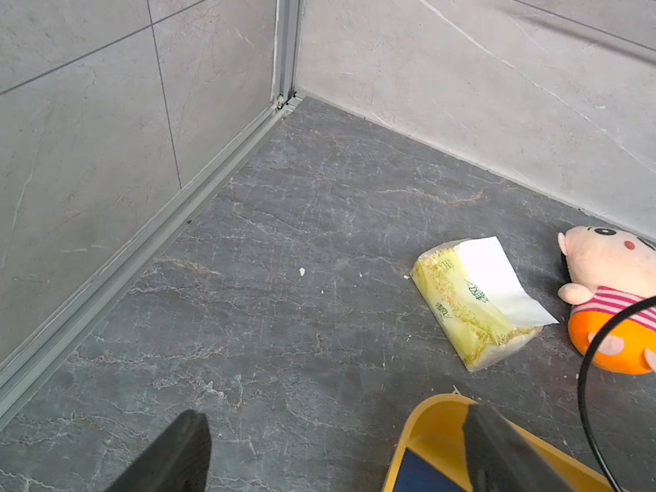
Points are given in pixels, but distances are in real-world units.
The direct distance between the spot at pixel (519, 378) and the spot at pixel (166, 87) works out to 51 centimeters.
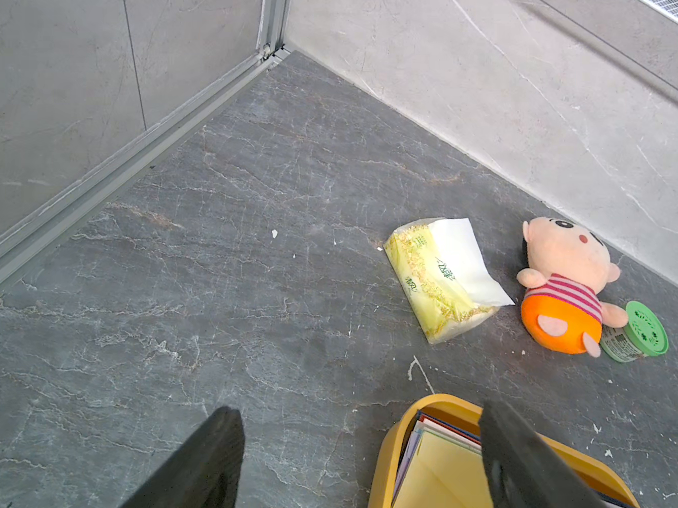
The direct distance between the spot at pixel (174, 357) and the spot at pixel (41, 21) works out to 28 centimeters.
